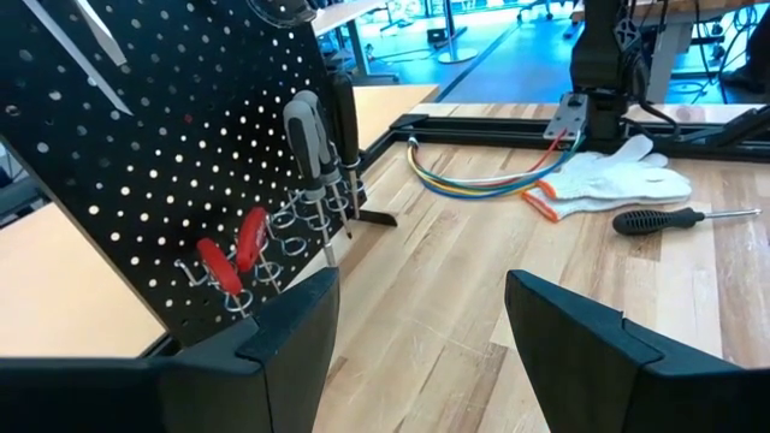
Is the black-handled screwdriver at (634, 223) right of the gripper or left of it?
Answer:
right
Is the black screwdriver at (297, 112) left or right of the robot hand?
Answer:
left
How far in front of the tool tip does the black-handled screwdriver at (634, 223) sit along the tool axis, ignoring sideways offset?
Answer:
31.1 centimetres
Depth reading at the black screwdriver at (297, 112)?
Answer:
34.0 centimetres
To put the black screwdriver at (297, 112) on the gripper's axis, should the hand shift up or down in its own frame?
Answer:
up
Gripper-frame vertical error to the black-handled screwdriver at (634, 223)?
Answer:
down 9.6 centimetres
